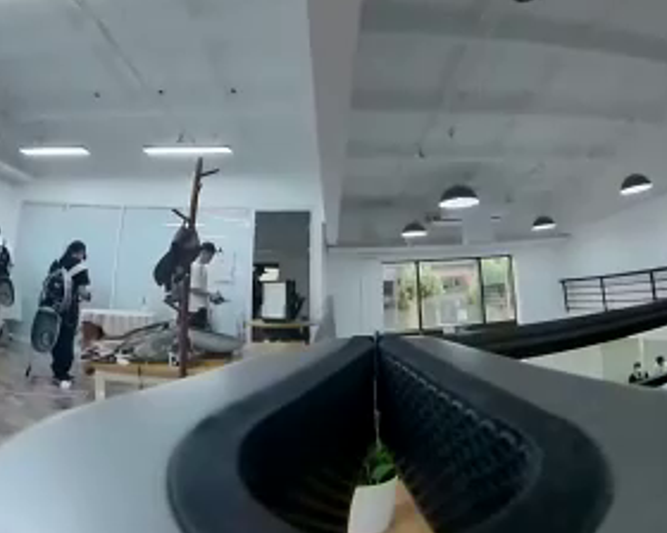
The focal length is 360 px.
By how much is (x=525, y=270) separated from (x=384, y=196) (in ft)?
10.98

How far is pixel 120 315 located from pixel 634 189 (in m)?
7.46

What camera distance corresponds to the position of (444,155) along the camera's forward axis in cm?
544.3

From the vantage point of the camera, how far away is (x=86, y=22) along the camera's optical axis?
273.1cm

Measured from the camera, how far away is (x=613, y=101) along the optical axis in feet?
13.08

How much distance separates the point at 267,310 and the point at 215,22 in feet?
10.15

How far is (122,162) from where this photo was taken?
5.42 meters

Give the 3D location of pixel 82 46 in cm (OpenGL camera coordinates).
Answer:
(-287.9, 221.3, -309.4)

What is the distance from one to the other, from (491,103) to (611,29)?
72.77 inches

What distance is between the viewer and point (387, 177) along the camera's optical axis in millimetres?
6132

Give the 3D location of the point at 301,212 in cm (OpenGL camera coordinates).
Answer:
(-50.3, 80.9, -551.8)

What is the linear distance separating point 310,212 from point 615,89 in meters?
4.89

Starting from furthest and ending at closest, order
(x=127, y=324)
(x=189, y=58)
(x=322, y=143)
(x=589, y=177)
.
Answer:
(x=589, y=177) > (x=127, y=324) > (x=189, y=58) > (x=322, y=143)

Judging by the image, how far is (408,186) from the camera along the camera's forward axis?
20.990 feet

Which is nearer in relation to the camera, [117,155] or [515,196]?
[117,155]

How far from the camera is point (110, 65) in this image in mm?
3493

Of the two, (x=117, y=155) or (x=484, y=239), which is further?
(x=484, y=239)

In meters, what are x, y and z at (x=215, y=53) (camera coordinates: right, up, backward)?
(-1.361, 2.246, -3.400)

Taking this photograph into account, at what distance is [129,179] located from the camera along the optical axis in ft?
17.79

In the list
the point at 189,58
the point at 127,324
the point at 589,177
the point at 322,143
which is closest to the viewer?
the point at 322,143

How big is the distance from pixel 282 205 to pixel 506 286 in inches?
186.79

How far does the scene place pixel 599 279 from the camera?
6109mm

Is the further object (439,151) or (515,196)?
(515,196)
